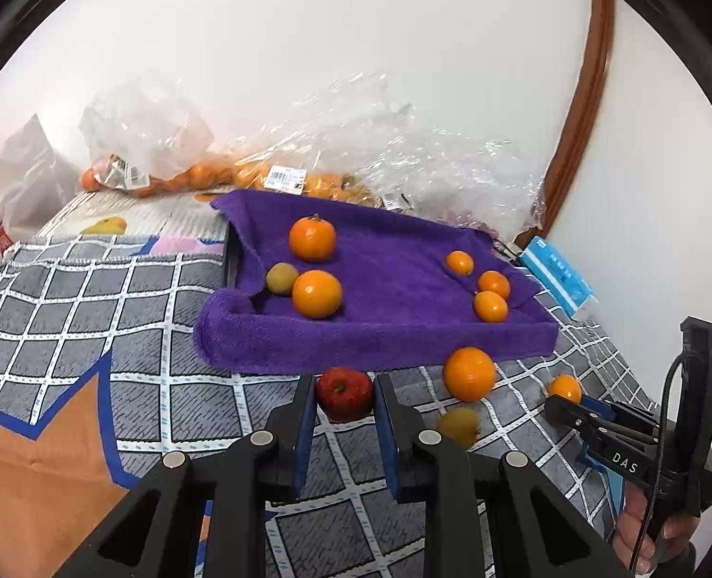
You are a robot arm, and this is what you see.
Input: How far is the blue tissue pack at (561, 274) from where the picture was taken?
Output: 399 mm
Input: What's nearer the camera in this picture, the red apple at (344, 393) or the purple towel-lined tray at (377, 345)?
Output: the red apple
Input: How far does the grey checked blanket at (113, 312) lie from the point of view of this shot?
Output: 146 mm
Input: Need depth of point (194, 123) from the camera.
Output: 269 mm
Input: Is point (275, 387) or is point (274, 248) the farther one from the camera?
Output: point (274, 248)
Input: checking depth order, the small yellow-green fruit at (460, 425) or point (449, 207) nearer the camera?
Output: the small yellow-green fruit at (460, 425)
